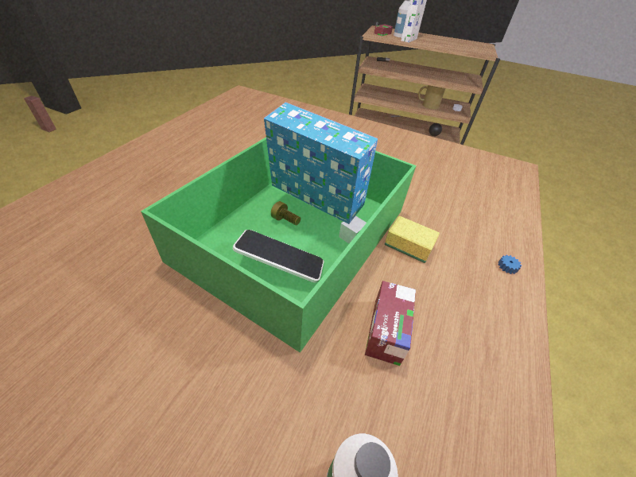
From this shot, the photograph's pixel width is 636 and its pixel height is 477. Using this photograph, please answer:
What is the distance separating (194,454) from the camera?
0.374 metres

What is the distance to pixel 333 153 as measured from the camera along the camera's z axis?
0.510m

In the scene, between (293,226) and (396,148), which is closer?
(293,226)

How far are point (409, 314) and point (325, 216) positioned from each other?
29.6 centimetres

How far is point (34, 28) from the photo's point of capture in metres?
1.871

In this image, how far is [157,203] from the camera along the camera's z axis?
50.0 centimetres

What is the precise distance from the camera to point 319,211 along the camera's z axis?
692 mm

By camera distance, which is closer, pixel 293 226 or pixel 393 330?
pixel 393 330

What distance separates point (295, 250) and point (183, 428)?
0.308m

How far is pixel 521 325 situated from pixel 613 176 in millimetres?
2328

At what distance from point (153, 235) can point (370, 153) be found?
379 mm

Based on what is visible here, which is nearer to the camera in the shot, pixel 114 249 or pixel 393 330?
pixel 393 330

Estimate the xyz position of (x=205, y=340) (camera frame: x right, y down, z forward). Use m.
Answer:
(-0.167, 0.152, 0.472)

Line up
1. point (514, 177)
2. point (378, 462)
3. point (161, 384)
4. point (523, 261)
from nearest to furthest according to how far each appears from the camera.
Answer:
point (378, 462) → point (161, 384) → point (523, 261) → point (514, 177)

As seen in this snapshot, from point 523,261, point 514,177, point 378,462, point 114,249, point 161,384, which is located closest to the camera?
point 378,462

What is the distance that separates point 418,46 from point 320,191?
1182mm

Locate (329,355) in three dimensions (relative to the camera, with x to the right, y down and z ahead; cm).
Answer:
(1.7, 17.3, 46.9)

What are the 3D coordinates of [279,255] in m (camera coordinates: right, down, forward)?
(-0.066, 0.029, 0.546)

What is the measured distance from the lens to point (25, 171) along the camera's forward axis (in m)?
1.714

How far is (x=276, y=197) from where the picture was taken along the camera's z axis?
2.351 feet

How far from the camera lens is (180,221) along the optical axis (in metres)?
0.555

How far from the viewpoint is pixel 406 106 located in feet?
5.295

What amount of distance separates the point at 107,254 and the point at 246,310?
11.65 inches
